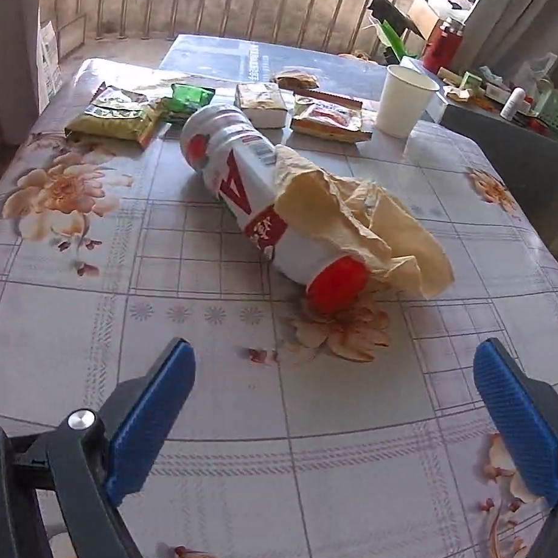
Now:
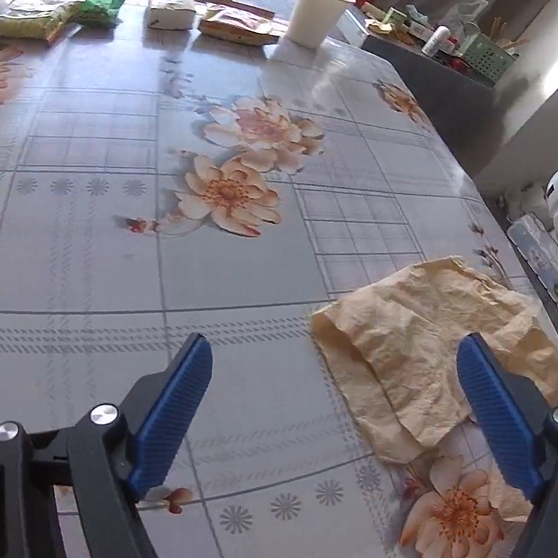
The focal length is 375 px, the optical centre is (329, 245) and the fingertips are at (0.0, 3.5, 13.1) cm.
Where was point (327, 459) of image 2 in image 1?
[426, 556]
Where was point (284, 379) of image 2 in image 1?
[396, 492]
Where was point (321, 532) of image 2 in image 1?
out of view
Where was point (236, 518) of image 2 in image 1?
out of view
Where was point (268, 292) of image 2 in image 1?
[382, 415]
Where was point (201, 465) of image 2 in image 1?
out of view
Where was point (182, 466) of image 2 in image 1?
out of view
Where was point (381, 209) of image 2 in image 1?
[481, 317]
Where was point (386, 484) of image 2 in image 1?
out of view
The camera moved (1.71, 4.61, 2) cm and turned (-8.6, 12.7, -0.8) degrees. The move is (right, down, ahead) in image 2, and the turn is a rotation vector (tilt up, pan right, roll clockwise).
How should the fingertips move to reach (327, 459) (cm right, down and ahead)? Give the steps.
Match in image 1: (426, 556)
Lens distortion: too large to triangulate
Estimated depth: about 16.7 cm
Right of the camera: about -0.1 cm
Down from the camera: about 10.9 cm
Offset = (right, down, depth) - fingertips = (-0.1, 10.9, 16.7) - (0.0, 3.5, 13.1) = (-0.1, 7.4, 3.6) cm
Between the fingers? no
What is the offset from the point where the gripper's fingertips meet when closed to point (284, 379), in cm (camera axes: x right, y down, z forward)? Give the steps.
Match in image 1: (396, 492)
Lens distortion: too large to triangulate
Estimated depth: about 18.5 cm
Right of the camera: about -2.4 cm
Down from the camera: about 7.0 cm
Offset = (right, down, depth) - fingertips = (-2.4, 7.0, 18.5) - (0.0, 3.5, 13.1) = (-2.4, 3.5, 5.4) cm
Between the fingers? no
